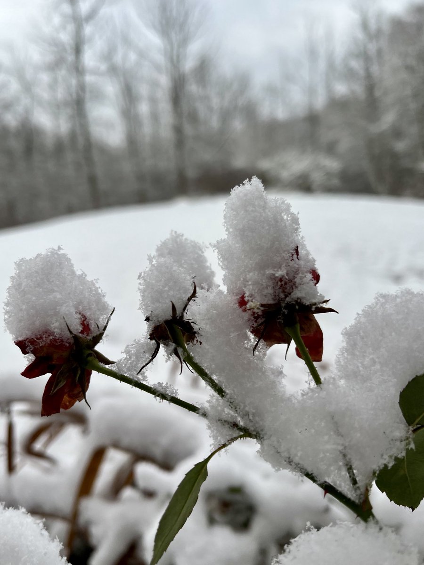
Query: Judging by the image, how wide do you think the snow cap on flower at [265, 249] is, in inches? Number only.
Result: 1.3
Query: Quick check: the red flower bud at [284, 317] wider than 2.4 inches? Yes or no?
Result: No.
Query: Tell me how far into the scene the red flower bud at [284, 317] sits, measured from the camera. Answer in inches. Number only.
Result: 8.8
Query: real length of the snow cap on flower at [265, 249], in inches? Number only.
Result: 1.9
Query: How far is the red flower bud at [284, 317] to the green rose stem at [249, 434], in inches? Number only.
Result: 1.9
